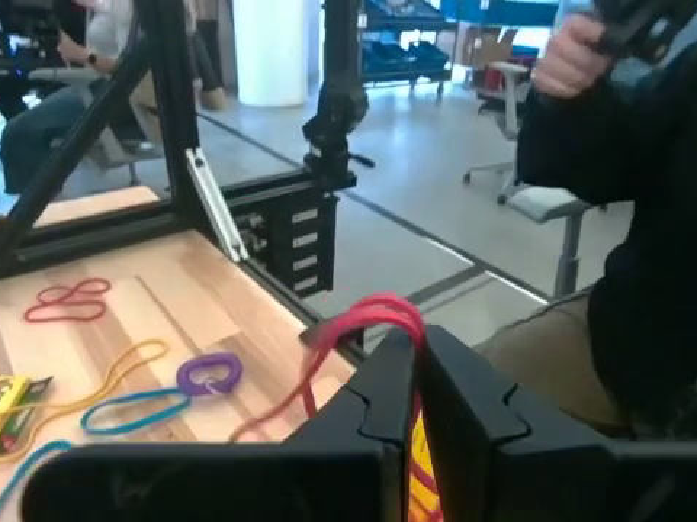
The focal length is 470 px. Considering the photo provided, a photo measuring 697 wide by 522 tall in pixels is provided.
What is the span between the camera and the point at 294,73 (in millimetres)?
3988

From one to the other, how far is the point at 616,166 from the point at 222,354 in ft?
1.467

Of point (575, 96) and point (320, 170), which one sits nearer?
point (575, 96)

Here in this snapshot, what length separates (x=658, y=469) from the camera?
1.32 inches

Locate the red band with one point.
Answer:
(371, 322)

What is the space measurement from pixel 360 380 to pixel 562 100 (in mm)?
452

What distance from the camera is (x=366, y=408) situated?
67 millimetres

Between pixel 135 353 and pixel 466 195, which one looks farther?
pixel 466 195

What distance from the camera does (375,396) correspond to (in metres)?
0.070

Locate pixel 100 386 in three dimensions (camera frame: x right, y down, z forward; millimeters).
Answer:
(-202, 103, 393)

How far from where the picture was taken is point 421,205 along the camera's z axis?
279.3 cm

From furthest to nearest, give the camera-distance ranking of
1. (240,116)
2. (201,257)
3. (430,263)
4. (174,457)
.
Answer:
(240,116) → (430,263) → (201,257) → (174,457)

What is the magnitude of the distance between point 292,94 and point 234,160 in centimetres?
122.9

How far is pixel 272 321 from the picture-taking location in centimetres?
47.6

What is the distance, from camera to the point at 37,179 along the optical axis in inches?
20.57

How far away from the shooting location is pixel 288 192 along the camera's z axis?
0.713 meters

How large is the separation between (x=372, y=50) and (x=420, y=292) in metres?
3.334

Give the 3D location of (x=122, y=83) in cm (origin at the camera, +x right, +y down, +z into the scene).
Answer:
(-24.3, -19.2, 52.2)
